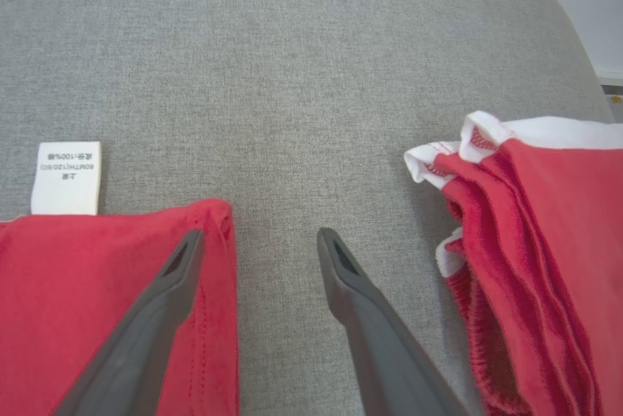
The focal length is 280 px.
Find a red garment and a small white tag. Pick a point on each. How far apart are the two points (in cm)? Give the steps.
Red garment: pixel (22, 288), depth ≈ 11.1 cm
Small white tag: pixel (65, 192), depth ≈ 11.9 cm
Difference across the image ≈ 4.1 cm
Depth difference = 11.9 - 11.1 = 0.8 cm
Total distance = sqrt(difference across the image^2 + depth difference^2) = sqrt(4.1^2 + 0.8^2) = 4.2 cm
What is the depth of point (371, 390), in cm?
6.4
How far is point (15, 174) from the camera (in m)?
0.12
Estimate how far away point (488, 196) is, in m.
0.10
